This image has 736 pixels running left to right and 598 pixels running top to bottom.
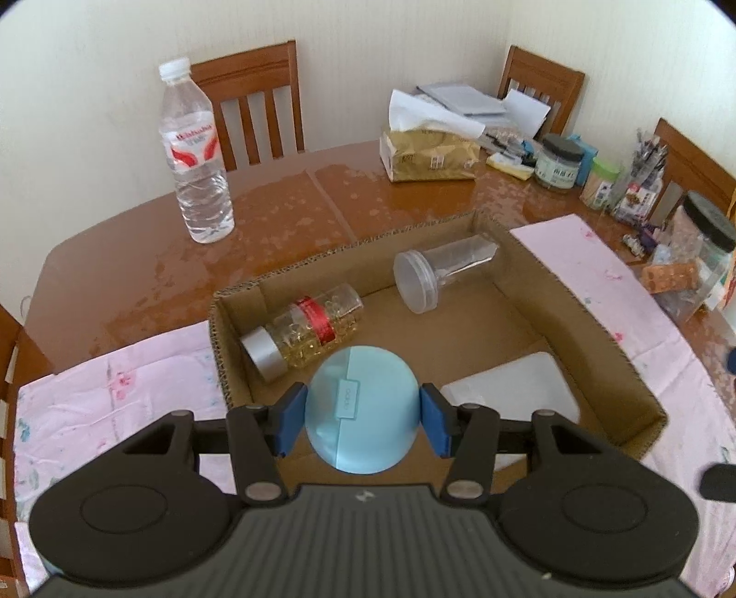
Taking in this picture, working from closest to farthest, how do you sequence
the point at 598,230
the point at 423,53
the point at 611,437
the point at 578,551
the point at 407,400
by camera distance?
the point at 578,551 < the point at 407,400 < the point at 611,437 < the point at 598,230 < the point at 423,53

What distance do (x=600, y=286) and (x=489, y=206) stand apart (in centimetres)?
18.3

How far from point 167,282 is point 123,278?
76 mm

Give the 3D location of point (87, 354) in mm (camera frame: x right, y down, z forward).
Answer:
(-297, 49, 277)

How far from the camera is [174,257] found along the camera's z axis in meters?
0.366

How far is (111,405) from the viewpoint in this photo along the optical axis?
0.239 m

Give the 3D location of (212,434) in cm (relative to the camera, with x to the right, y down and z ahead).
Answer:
(-4.5, 3.7, 9.0)

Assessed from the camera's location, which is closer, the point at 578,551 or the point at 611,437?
the point at 578,551

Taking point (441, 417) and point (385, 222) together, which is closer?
point (441, 417)

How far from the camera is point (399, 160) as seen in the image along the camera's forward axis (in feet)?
1.402

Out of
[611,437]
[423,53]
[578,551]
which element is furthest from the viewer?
[423,53]

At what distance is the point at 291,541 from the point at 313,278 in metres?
0.228

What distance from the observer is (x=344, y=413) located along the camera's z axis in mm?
127

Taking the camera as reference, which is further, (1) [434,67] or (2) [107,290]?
(1) [434,67]

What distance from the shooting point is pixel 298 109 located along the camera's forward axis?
95.4cm

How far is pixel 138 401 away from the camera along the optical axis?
24.4 centimetres

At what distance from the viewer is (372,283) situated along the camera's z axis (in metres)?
0.298

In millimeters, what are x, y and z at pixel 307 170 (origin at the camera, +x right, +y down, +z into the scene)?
(-85, -208, 481)

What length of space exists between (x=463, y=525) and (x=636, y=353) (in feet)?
1.154

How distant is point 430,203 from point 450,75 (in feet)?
3.600

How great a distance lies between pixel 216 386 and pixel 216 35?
1040 millimetres

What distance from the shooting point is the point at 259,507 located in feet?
0.181

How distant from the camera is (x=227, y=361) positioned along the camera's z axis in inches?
8.26
